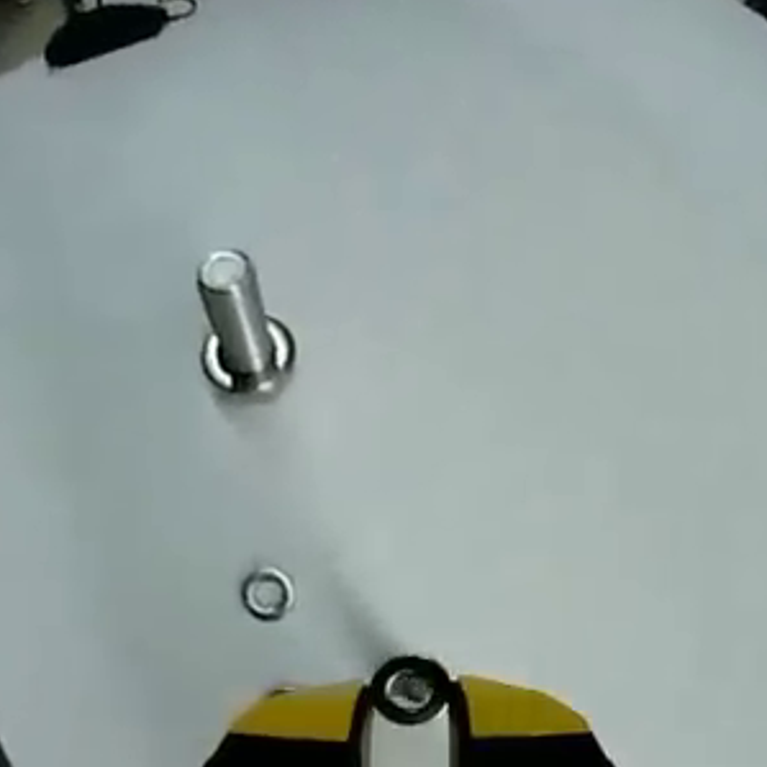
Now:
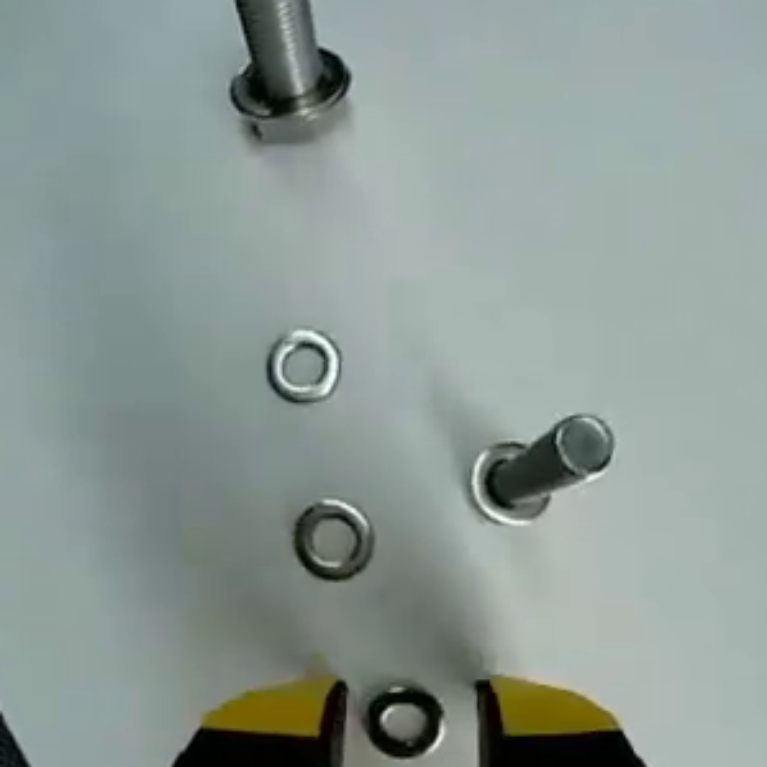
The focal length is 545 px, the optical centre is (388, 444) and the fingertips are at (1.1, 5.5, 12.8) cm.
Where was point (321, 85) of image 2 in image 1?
[274, 359]
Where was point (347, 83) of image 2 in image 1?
[294, 350]
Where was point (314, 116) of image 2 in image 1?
[269, 387]
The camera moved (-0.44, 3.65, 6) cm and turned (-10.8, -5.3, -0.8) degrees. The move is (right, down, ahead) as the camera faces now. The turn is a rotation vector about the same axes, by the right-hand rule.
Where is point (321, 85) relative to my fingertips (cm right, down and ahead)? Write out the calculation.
In image 1: (274, 359)
Lens distortion: too large to triangulate
Depth ≈ 13.6 cm
Right of the camera ≈ -2.0 cm
Down from the camera ≈ -10.7 cm
Offset = (right, down, depth) − fingertips = (-2.0, -10.7, 13.6) − (1.1, 5.5, 12.8) = (-3.1, -16.2, 0.8) cm
If I closed now, would that point be between the fingertips? no
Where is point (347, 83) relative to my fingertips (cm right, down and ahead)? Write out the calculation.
In image 1: (294, 350)
Lens distortion: too large to triangulate
Depth ≈ 13.8 cm
Right of the camera ≈ -1.2 cm
Down from the camera ≈ -10.9 cm
Offset = (right, down, depth) − fingertips = (-1.2, -10.9, 13.8) − (1.1, 5.5, 12.8) = (-2.3, -16.4, 1.0) cm
If I closed now, would that point be between the fingertips? no
